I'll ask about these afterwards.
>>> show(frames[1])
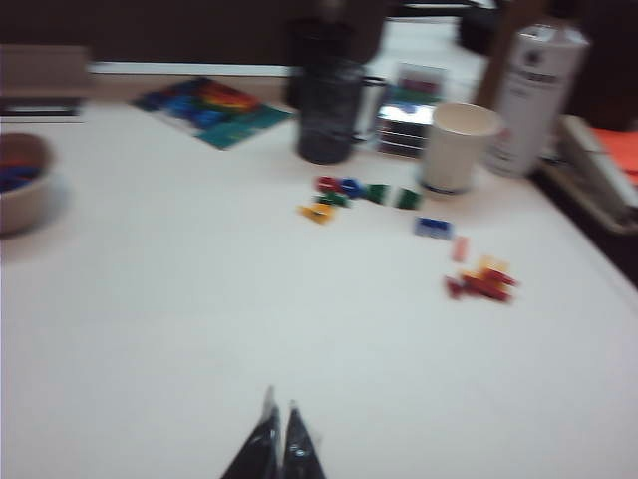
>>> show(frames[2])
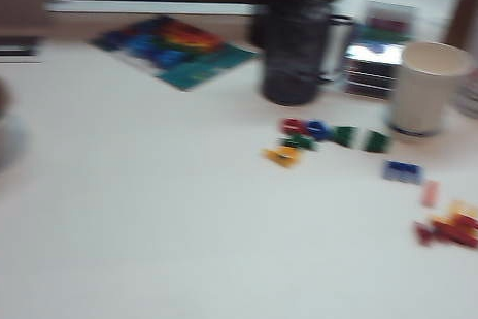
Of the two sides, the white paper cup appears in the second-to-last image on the right.
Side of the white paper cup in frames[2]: right.
